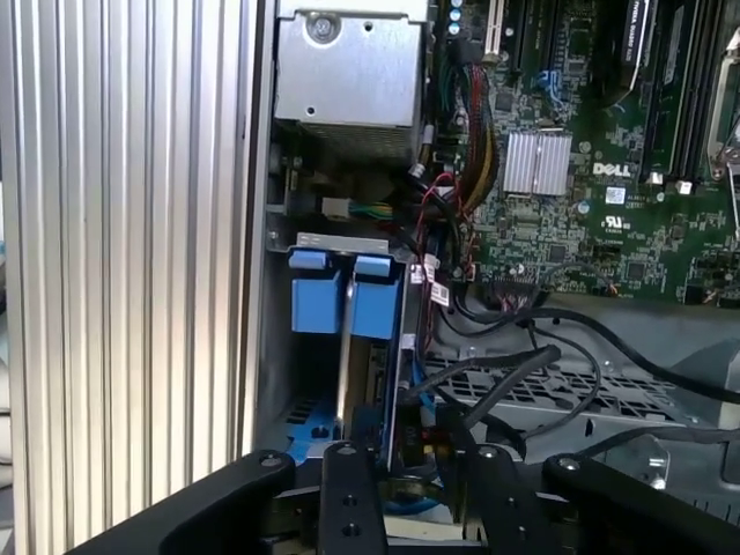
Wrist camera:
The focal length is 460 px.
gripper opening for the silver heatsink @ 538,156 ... 0.043 meters.
